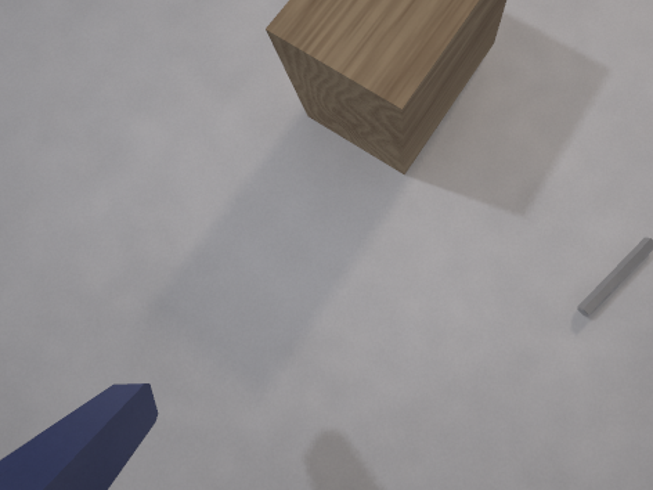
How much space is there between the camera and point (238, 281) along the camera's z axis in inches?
5.48

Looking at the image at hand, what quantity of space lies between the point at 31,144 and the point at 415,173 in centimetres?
12.8

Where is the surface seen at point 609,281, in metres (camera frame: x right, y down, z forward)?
(0.086, 0.011, 0.111)

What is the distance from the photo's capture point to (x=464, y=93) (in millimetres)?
136

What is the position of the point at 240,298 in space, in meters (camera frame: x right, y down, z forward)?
(-0.024, 0.016, 0.138)

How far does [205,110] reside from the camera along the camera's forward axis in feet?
0.503

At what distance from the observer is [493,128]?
131mm

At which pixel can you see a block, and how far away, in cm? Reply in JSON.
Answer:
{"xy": [397, 22], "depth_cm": 9.8}

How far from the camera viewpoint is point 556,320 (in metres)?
0.116

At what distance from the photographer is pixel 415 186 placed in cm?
13.3

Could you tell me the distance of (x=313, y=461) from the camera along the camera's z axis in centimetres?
12.4

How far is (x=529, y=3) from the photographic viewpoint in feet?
0.451
